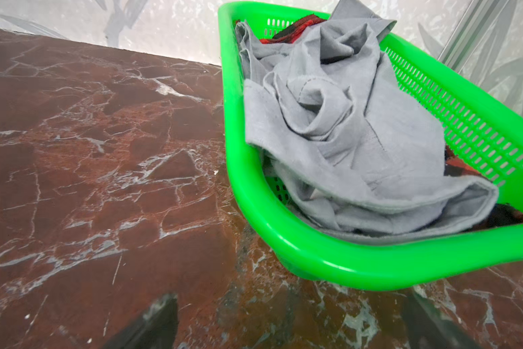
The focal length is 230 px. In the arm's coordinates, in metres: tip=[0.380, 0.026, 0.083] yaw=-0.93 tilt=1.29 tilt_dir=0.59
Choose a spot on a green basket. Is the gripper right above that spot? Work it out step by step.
Green basket: pixel (357, 270)
Where the gripper would land: (265, 348)
Error right in the image ≈ 0.025 m
Error up in the image ≈ 0.005 m
Image right, in the arm's axes = (cos(yaw), sin(yaw)) = (cos(-0.93), sin(-0.93)) = (0.598, -0.802)
Image up, in the arm's axes = (-sin(yaw), cos(yaw)) = (0.802, 0.598)
Move = error right × image right + error up × image up = 0.025 × (0.598, -0.802) + 0.005 × (0.802, 0.598) = (0.019, -0.017) m
Goal = tip + move = (0.380, 0.026) + (0.019, -0.017) = (0.399, 0.009) m
Distance to move = √(0.019² + (-0.017)²) = 0.025 m
Lined up (within 0.02 m)? 0.025 ≥ 0.02, so no
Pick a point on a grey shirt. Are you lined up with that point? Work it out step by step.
Grey shirt: pixel (340, 128)
Where the gripper would land: (265, 348)
Error right in the image ≈ 0.033 m
Error up in the image ≈ 0.093 m
Image right, in the arm's axes = (cos(yaw), sin(yaw)) = (cos(-0.93), sin(-0.93)) = (0.598, -0.802)
Image up, in the arm's axes = (-sin(yaw), cos(yaw)) = (0.802, 0.598)
Move = error right × image right + error up × image up = 0.033 × (0.598, -0.802) + 0.093 × (0.802, 0.598) = (0.094, 0.029) m
Goal = tip + move = (0.380, 0.026) + (0.094, 0.029) = (0.474, 0.055) m
Distance to move = √(0.094² + 0.029²) = 0.098 m
Lined up (within 0.02 m)? 0.098 ≥ 0.02, so no
